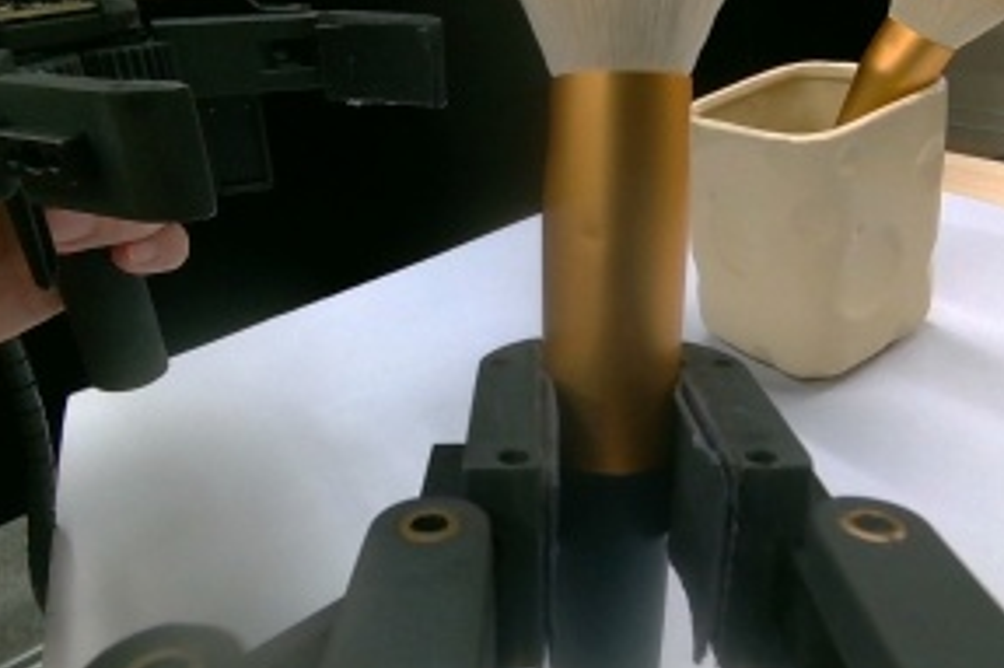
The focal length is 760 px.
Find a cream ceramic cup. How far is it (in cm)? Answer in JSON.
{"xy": [813, 222], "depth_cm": 27.5}
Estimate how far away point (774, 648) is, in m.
0.07
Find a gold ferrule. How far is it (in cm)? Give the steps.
Position in the image: (617, 110)
Edges: (609, 470), (619, 75)
Apparent size = √((619 − 609)² + (470 − 75)²) = 395 px
True size ≈ 3.9 cm
Distance from the camera = focal length × true size ÷ apparent size = 760 × 3.9 ÷ 395 = 7.5 cm
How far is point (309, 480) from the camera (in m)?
0.34
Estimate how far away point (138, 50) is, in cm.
19.3
